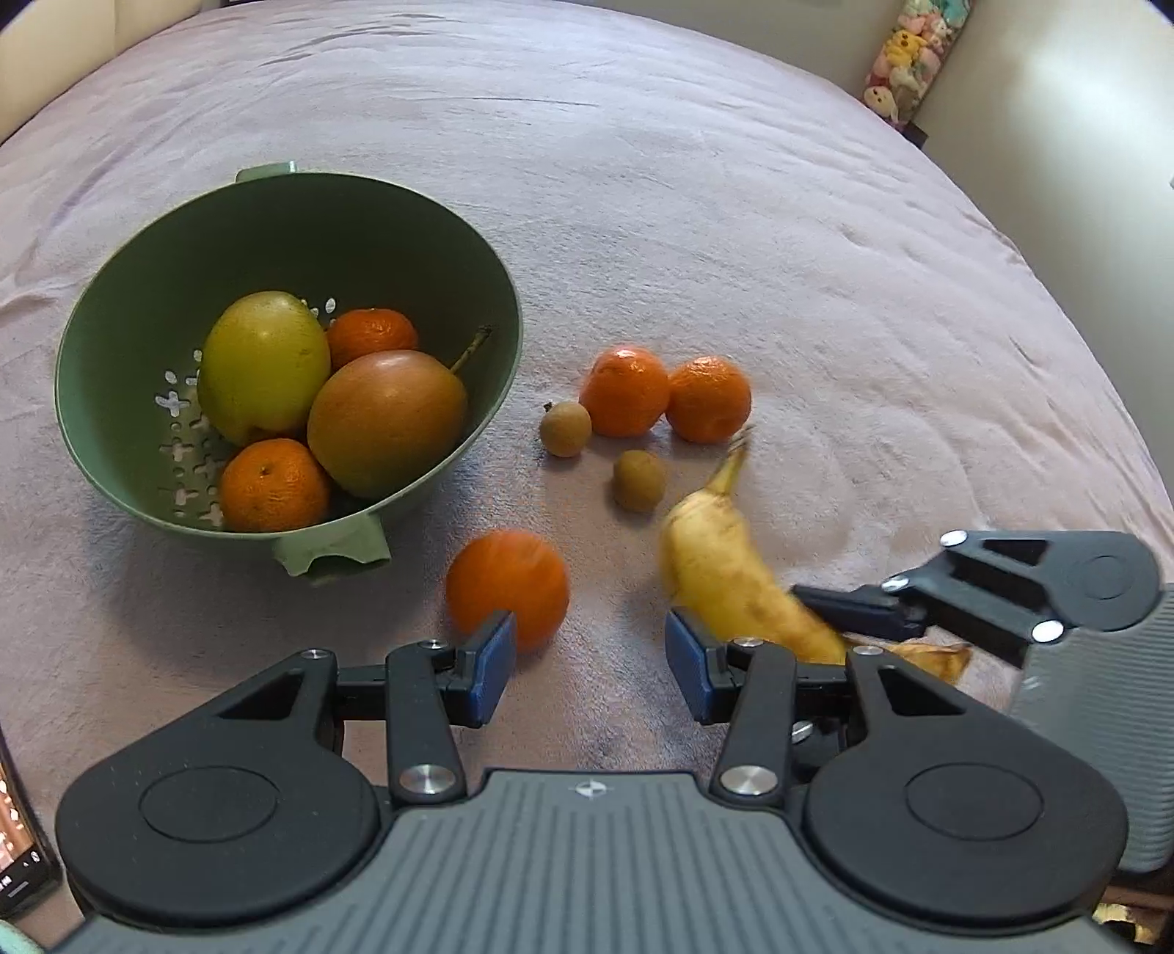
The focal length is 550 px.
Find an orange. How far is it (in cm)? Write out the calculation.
Pixel: (515, 571)
Endpoints: (450, 567), (568, 605)
Size in pixels = √((568 - 450)² + (605 - 567)²) = 124 px
Physical size ≈ 4.3 cm
Depth = focal length · physical size / size in pixels = 550 · 4.3 / 124 = 19.1 cm
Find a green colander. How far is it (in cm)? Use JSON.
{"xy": [344, 243], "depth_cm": 24.6}
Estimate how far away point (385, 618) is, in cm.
20.5
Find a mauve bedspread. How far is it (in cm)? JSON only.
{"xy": [679, 194], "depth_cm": 44.2}
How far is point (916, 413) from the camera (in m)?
0.357
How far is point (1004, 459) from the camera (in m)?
0.365
